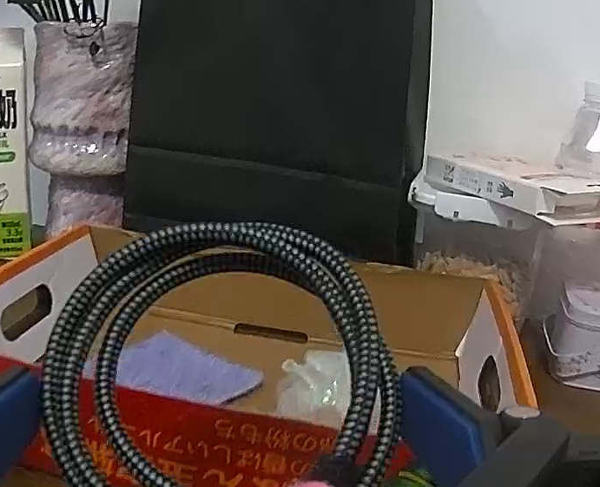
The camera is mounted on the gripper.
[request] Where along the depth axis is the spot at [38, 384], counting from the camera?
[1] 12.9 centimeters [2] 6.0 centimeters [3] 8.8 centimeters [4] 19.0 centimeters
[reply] [1]
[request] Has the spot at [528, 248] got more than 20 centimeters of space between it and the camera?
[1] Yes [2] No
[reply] [1]
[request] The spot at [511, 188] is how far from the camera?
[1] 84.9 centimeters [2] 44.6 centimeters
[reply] [2]
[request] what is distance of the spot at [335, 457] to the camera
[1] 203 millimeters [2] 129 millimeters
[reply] [2]
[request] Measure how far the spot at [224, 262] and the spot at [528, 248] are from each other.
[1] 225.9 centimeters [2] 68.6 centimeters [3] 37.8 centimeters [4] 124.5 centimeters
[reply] [3]
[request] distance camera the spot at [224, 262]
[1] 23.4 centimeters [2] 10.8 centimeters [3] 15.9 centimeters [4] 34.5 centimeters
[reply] [3]
